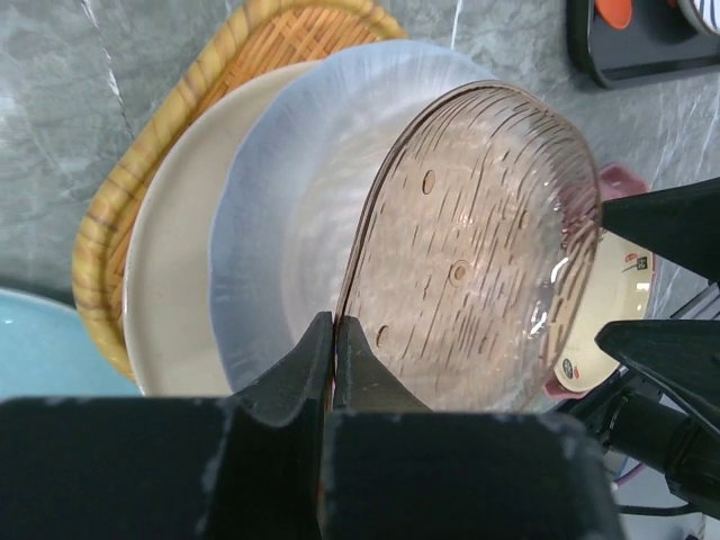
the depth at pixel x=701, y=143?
From where the picture was taken, pixel x=701, y=143 is about 46 cm away.
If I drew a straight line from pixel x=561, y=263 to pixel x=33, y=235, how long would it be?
Taking depth into account, pixel x=561, y=263 and pixel x=33, y=235 are 23 cm apart.
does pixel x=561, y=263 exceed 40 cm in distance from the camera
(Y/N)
N.
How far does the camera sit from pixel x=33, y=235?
Measured from the camera, pixel x=33, y=235 is 17 cm away.
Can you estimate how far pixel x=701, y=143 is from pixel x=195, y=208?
The Euclidean distance from pixel x=195, y=208 to pixel x=701, y=143 measures 53 cm.
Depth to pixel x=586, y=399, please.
The camera sees pixel x=586, y=399 at a depth of 43 cm.
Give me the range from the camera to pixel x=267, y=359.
Pixel x=267, y=359 has a depth from the camera of 15 cm.
